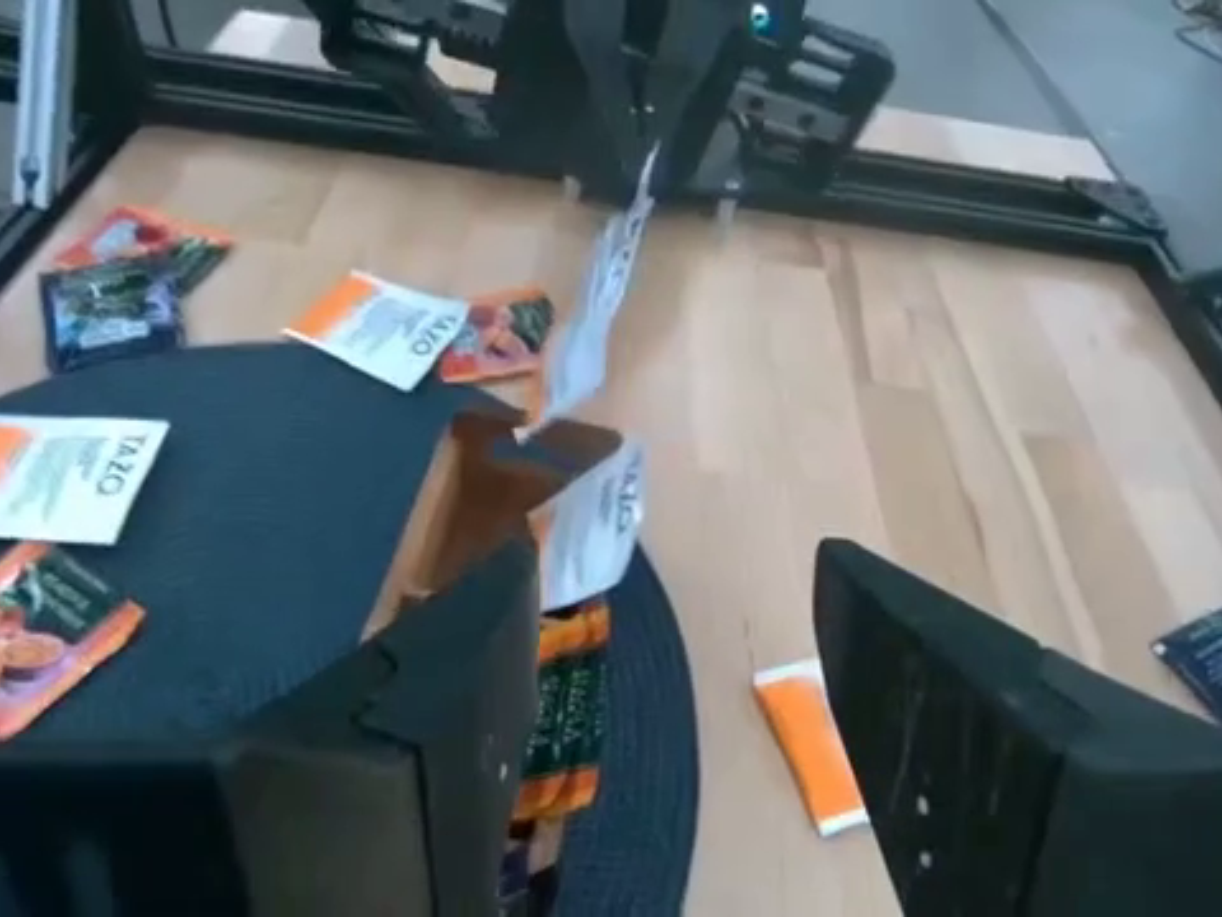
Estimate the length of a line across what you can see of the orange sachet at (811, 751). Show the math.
True span ~ 6.7 cm
Edge pixels: (783, 665), (838, 831)
Span in the image = sqrt((838 - 783)**2 + (831 - 665)**2) = 175 px
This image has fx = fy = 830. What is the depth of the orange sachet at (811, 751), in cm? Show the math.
Depth = focal length * true span / span in the image = 830 * 6.7 / 175 = 31.8 cm
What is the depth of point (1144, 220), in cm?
60.6
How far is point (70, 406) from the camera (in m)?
0.387
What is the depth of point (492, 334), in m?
0.458
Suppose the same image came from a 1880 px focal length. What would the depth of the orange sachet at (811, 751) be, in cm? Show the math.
Depth = focal length * true span / span in the image = 1880 * 6.7 / 175 = 72.0 cm
